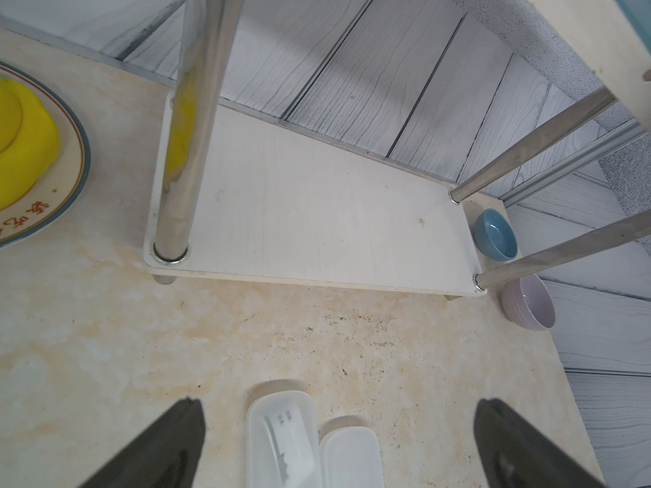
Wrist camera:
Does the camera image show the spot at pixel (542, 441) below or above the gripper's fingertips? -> below
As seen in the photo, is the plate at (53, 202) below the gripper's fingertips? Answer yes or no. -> no
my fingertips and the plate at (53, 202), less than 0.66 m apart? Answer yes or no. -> yes
